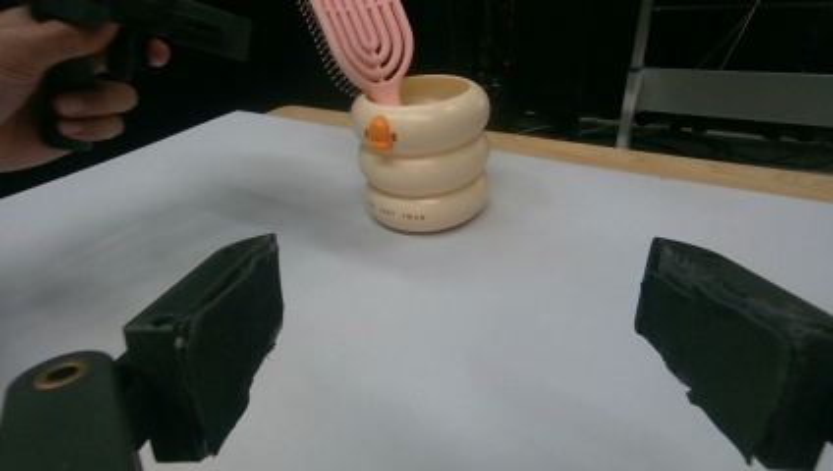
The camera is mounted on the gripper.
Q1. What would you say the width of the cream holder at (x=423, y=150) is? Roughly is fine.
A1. 0.10 meters

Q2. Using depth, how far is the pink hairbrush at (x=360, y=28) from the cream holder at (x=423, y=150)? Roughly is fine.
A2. 0.10 meters

